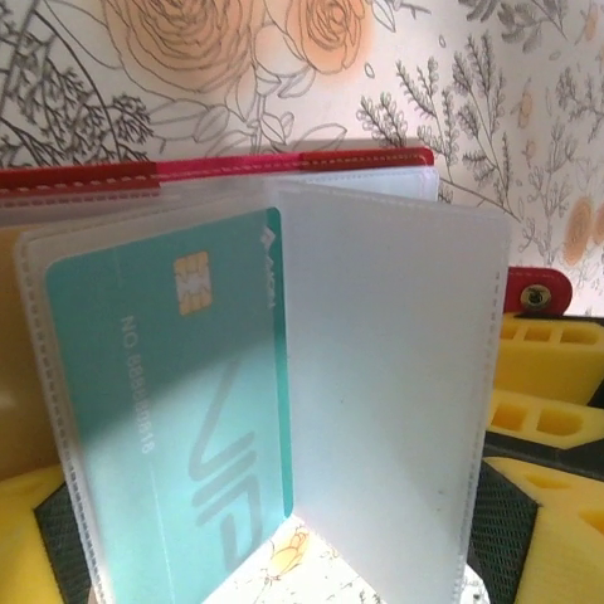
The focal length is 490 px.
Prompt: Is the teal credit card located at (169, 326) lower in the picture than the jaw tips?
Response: Nope.

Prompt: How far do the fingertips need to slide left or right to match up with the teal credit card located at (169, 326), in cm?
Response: 2.1 centimetres to the left.

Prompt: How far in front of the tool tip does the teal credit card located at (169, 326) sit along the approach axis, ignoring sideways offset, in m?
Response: 0.009 metres.

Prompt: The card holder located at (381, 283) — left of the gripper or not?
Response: Nope.

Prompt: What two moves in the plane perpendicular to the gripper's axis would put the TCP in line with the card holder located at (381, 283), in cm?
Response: 1.7 centimetres to the right, 3.6 centimetres up.

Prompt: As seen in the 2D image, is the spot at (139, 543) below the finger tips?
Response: Yep.

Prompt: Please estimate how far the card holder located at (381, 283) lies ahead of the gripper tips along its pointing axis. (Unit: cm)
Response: 1.3 centimetres.

